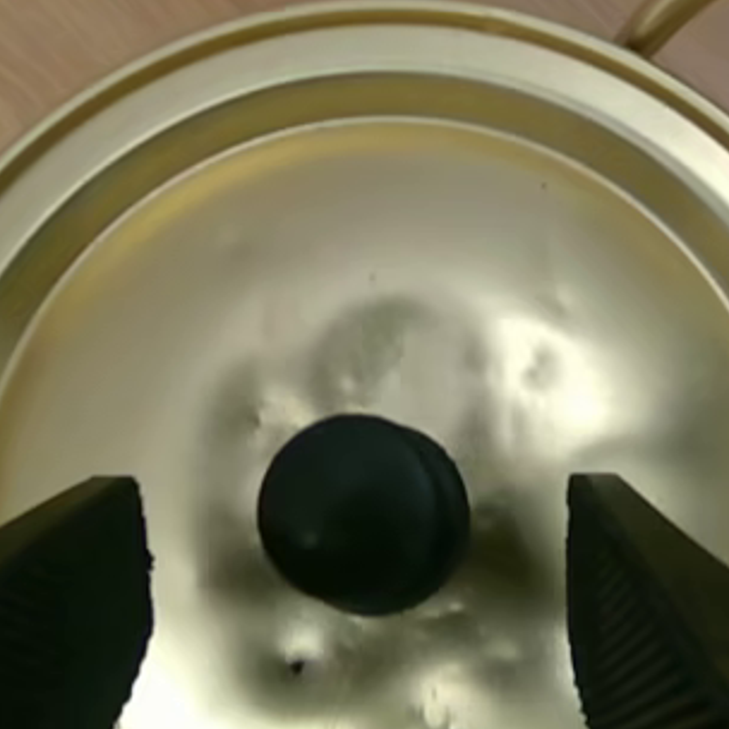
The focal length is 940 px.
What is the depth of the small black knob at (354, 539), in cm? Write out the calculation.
True span ≈ 2.5 cm
Edge pixels: (329, 603), (399, 427)
Apparent span = √((399 − 329)² + (603 − 427)²) = 189 px
Distance from the camera = focal length × true span ÷ apparent span = 940 × 2.5 ÷ 189 = 12.4 cm
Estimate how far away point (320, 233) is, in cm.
15.8
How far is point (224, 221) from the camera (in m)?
0.160
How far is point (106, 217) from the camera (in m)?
0.159
